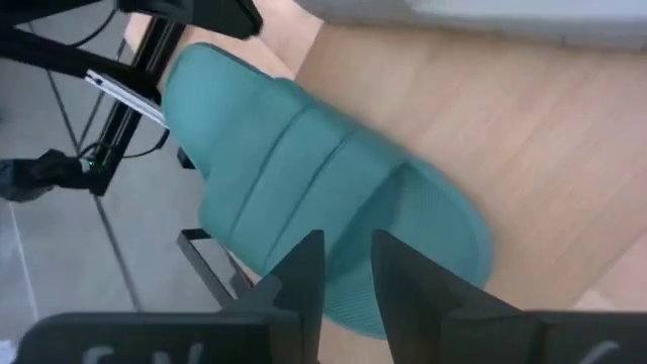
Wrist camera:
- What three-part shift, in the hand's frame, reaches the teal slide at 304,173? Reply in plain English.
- To get to the teal slide at 304,173: 1.8 cm to the left, 1.1 cm up and 3.6 cm forward.
